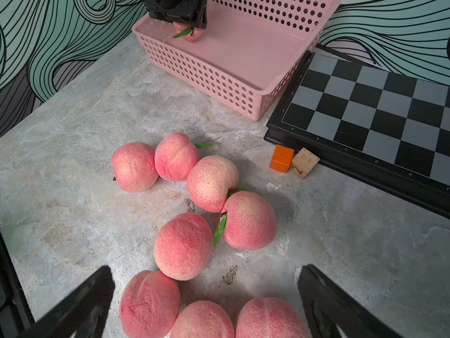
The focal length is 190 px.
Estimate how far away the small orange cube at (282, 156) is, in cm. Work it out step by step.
Actual size: about 3.7 cm
Endpoints: (278, 170), (285, 147)
Apparent size = sqrt((285 - 278)^2 + (170 - 147)^2) = 24 px
Distance = focal length * actual size / apparent size = 190 * 3.7 / 24 = 29.3 cm
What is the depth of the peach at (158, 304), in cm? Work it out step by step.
Actual size: about 7.0 cm
Endpoints: (120, 304), (180, 304)
Apparent size = 180 - 120 = 60 px
Distance = focal length * actual size / apparent size = 190 * 7.0 / 60 = 22.2 cm
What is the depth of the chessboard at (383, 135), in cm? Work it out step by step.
Actual size: about 18.0 cm
Endpoints: (364, 181), (408, 77)
Apparent size = sqrt((408 - 364)^2 + (181 - 77)^2) = 113 px
Distance = focal length * actual size / apparent size = 190 * 18.0 / 113 = 30.3 cm
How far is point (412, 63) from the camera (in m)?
0.35
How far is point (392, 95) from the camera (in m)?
0.30
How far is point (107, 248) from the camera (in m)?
0.32
